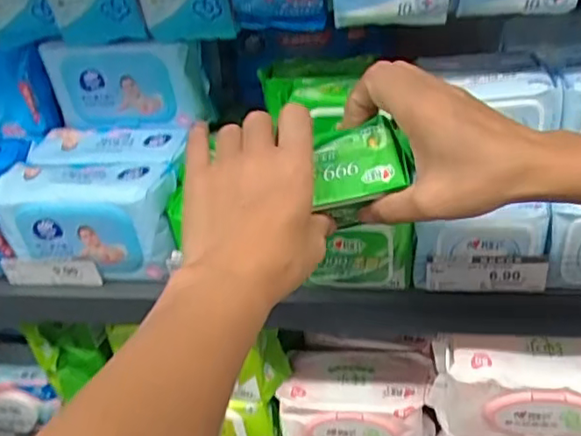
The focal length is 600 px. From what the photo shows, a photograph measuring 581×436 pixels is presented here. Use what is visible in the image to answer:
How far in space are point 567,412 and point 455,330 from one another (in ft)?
0.447

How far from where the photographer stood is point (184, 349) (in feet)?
0.891

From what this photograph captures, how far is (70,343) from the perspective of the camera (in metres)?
0.663

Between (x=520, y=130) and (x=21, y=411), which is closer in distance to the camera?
(x=520, y=130)

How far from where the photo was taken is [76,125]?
66.8 cm

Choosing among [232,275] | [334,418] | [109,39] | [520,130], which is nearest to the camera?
[232,275]

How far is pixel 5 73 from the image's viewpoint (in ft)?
2.001

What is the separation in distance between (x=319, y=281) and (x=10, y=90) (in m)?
0.374

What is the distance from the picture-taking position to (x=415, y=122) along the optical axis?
365mm

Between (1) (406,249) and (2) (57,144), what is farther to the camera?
(2) (57,144)

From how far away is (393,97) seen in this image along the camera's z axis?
0.367 metres

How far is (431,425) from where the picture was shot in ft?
2.307

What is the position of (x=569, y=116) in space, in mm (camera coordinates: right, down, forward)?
(229, -83, 492)

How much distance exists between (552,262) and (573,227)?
0.119 ft

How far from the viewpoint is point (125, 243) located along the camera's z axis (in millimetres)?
558

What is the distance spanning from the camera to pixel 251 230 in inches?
13.16

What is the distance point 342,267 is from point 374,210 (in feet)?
0.476

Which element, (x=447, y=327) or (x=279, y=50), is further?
(x=279, y=50)

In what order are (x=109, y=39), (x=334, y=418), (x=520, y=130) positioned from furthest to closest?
(x=334, y=418), (x=109, y=39), (x=520, y=130)

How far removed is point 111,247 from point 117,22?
0.211 meters

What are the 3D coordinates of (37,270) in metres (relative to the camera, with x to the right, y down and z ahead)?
(-0.248, 0.052, 0.589)

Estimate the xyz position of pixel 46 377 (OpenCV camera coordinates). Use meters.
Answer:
(-0.296, 0.194, 0.723)

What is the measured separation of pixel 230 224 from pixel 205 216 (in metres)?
0.018
